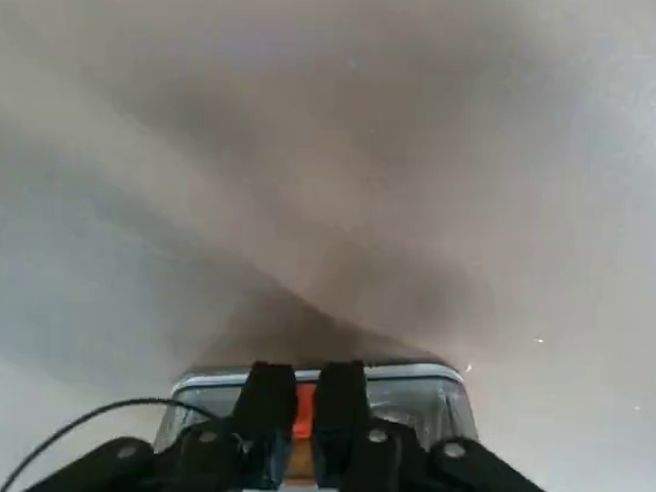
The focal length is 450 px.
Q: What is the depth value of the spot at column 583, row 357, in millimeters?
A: 182 mm
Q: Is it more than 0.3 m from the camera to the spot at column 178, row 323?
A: no
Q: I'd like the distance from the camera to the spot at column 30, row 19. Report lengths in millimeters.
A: 112 mm
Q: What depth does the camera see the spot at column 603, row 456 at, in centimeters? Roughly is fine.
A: 23 cm
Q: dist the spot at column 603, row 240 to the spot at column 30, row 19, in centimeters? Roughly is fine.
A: 18 cm
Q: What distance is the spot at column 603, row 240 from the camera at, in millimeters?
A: 145 mm
